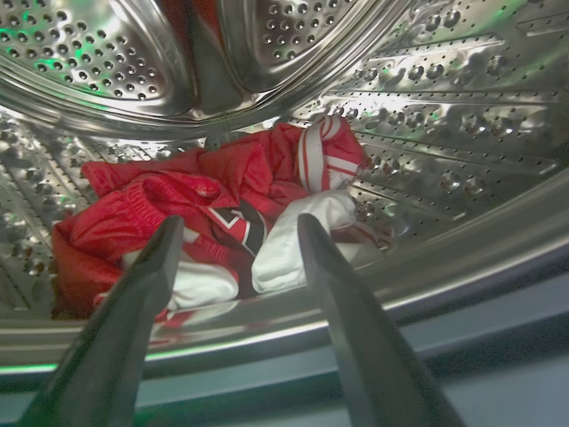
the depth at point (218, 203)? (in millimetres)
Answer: 213 mm
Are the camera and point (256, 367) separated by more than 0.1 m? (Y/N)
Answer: Y
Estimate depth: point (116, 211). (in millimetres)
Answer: 188 mm
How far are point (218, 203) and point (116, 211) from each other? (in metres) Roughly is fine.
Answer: 0.07 m
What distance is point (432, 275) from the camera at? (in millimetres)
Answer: 138 mm
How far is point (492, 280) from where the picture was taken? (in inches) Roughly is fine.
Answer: 5 in
